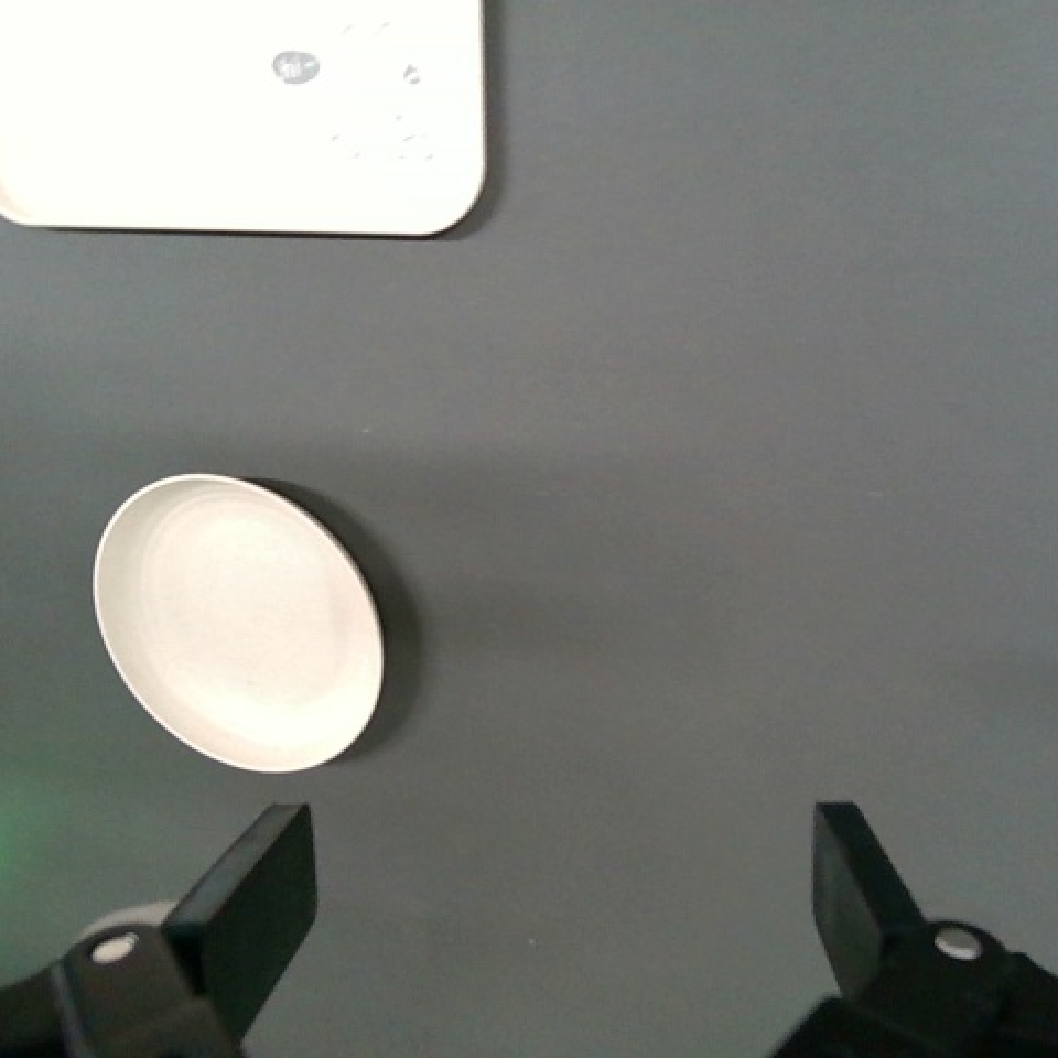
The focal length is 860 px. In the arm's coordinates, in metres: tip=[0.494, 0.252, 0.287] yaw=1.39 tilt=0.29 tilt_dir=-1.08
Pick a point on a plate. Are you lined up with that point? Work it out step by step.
Plate: pixel (236, 616)
Spot straight below the gripper: (709, 479)
Error right in the picture ~ -0.297 m
Error up in the picture ~ -0.101 m
Picture right, in the arm's axes = (cos(yaw), sin(yaw)) = (cos(1.39), sin(1.39)) = (0.180, 0.984)
Picture up, in the arm's axes = (-sin(yaw), cos(yaw)) = (-0.984, 0.180)
Move = error right * picture right + error up * picture up = -0.297 * (0.180, 0.984) + (-0.101) * (-0.984, 0.180) = (0.046, -0.310) m
Target = tip + move = (0.494, 0.252) + (0.046, -0.310) = (0.540, -0.058) m
Distance to move = sqrt(0.046**2 + (-0.310)**2) = 0.313 m
Lined up (within 0.02 m)? 0.313 >= 0.02, so no
